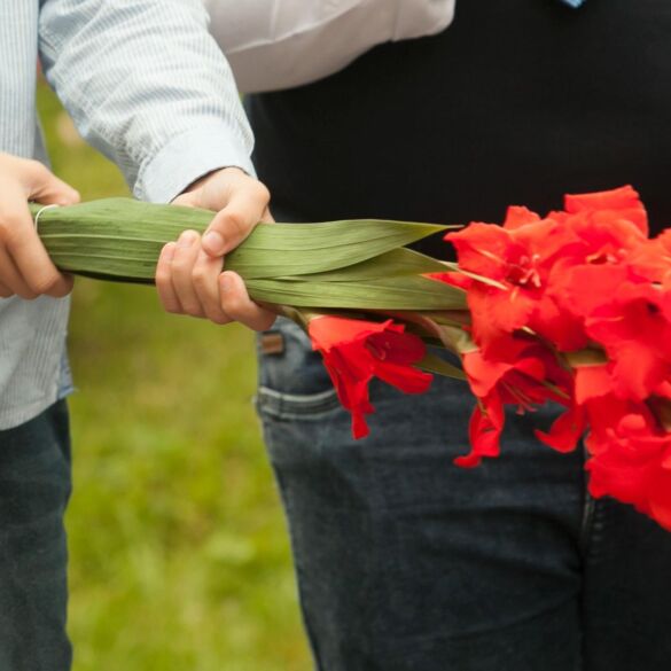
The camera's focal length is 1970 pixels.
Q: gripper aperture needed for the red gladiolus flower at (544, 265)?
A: Around 0.09 m.
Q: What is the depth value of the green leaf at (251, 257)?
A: Around 1.22 m.
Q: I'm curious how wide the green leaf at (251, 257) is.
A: Around 0.04 m.
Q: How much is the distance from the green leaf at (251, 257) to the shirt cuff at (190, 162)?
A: Around 0.09 m.
